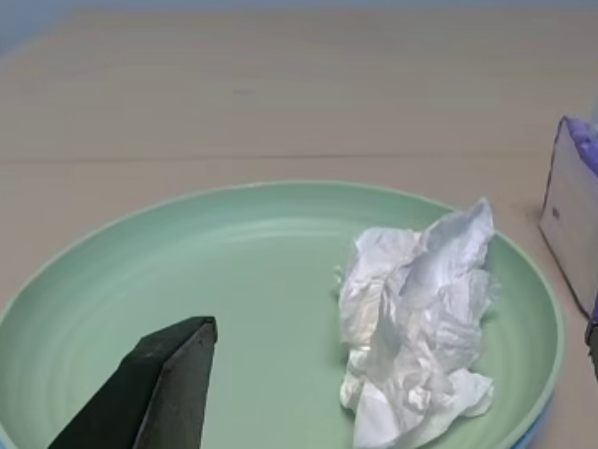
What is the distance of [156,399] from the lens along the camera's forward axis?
0.090 meters

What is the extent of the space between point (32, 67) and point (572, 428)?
2.086 ft

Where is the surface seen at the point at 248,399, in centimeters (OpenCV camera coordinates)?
(-1.6, 5.7, 21.3)

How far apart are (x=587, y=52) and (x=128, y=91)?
472 mm

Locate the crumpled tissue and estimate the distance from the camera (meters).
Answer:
[416,325], 0.184 meters

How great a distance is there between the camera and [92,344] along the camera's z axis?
0.234 m

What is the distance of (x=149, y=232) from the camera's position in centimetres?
28.6

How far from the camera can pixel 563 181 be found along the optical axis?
11.42 inches

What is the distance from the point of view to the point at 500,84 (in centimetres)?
58.7

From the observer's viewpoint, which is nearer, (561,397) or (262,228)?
(561,397)

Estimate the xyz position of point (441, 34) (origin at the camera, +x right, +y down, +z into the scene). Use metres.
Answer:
(0.171, -0.226, 0.792)

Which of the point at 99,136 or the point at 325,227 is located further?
the point at 99,136

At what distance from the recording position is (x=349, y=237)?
0.289 meters

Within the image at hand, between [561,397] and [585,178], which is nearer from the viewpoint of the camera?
[561,397]

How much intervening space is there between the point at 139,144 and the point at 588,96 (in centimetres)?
36.7

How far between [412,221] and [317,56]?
1.495ft

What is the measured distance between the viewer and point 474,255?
216 mm

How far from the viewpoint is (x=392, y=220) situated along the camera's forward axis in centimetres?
28.6
